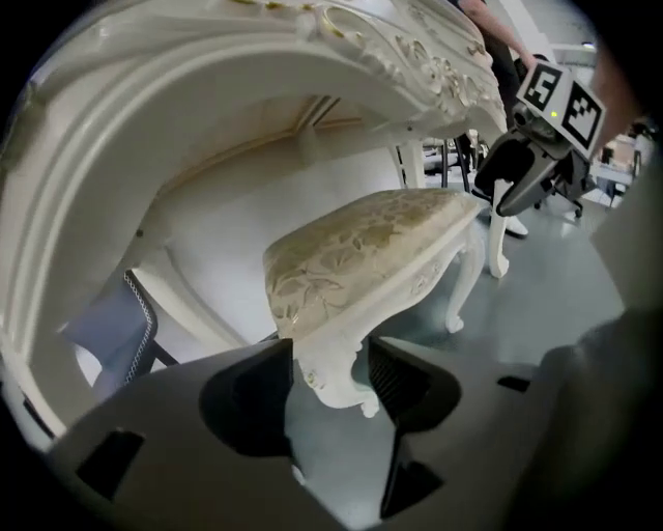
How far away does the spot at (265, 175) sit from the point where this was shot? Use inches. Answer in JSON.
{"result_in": 14.0}
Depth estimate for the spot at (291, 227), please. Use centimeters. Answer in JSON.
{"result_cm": 44.2}
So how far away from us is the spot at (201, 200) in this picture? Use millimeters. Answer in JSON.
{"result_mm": 296}
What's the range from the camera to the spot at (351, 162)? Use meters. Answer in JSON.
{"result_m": 0.451}
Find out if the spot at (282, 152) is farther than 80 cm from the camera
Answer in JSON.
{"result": false}
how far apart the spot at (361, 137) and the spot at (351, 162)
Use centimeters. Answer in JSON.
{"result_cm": 9.7}
